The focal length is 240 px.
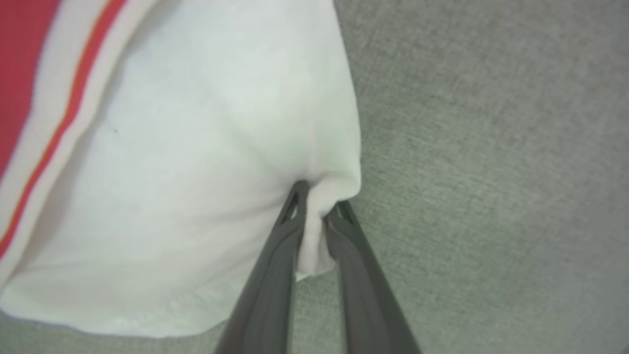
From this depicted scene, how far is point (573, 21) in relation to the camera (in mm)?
69
